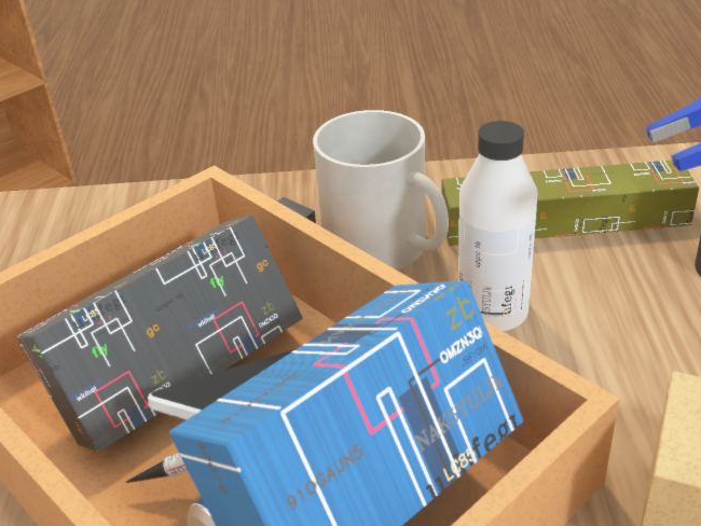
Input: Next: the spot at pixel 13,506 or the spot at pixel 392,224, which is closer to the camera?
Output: the spot at pixel 13,506
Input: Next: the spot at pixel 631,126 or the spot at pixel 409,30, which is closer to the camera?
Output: the spot at pixel 631,126
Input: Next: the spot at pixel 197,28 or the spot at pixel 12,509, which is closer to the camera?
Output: the spot at pixel 12,509
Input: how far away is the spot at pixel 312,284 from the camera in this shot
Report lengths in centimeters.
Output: 68.5 cm
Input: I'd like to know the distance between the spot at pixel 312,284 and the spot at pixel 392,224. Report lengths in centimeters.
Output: 8.0 cm
